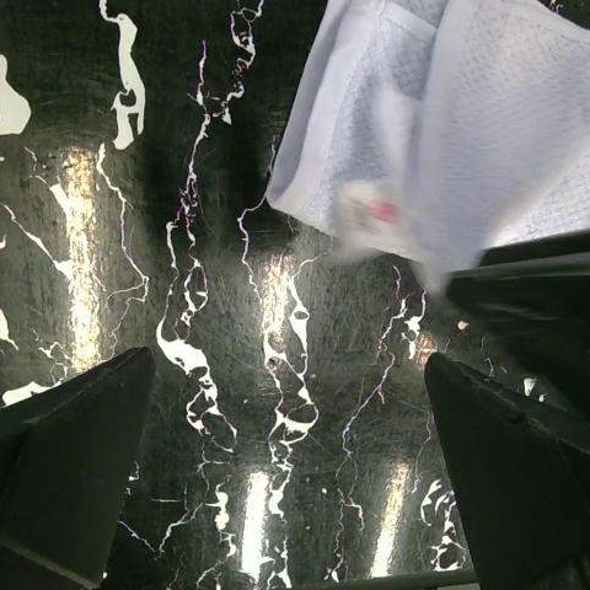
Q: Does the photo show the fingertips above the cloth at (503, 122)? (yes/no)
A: No.
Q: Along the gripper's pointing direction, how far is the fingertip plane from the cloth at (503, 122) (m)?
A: About 0.134 m.
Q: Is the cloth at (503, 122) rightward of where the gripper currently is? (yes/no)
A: yes
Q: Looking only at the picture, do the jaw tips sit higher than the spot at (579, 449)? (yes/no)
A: Yes.
